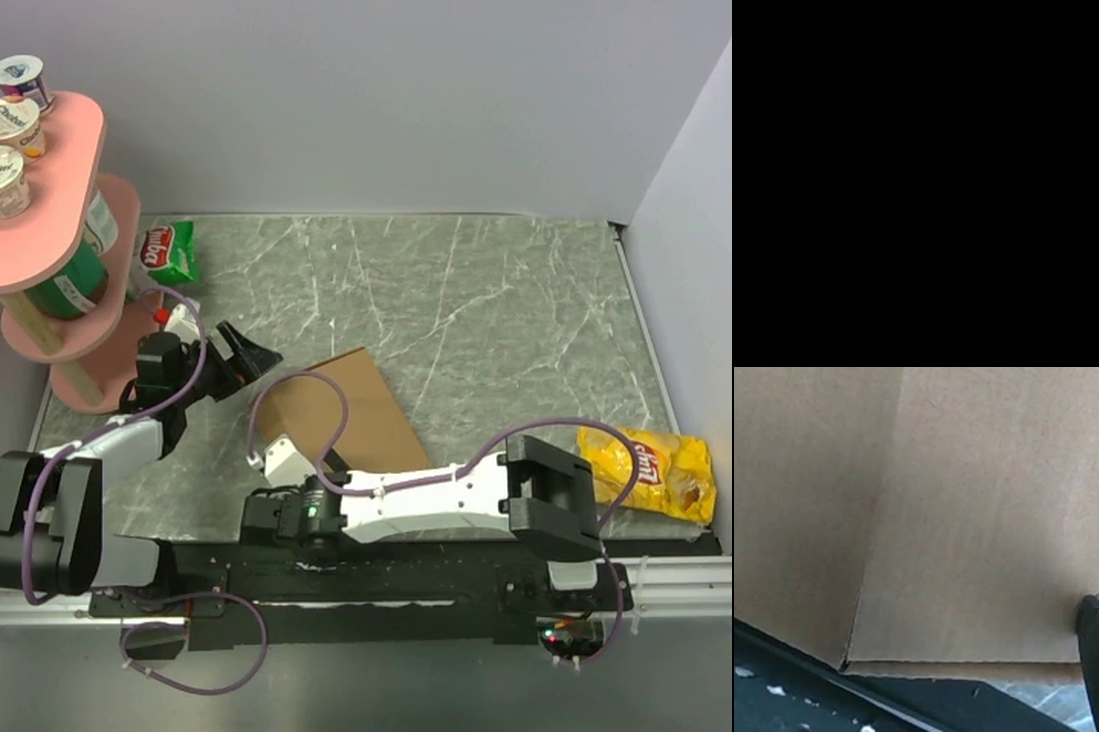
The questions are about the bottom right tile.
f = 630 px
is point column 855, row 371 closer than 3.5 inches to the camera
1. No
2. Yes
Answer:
1
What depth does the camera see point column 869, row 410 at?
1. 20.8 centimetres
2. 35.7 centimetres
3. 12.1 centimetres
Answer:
3
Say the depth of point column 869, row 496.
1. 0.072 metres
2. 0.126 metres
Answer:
2
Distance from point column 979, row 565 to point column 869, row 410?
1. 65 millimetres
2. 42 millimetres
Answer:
2
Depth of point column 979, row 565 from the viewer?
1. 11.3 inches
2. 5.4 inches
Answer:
2
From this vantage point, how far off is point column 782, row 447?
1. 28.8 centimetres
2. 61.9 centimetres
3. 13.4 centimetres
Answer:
3
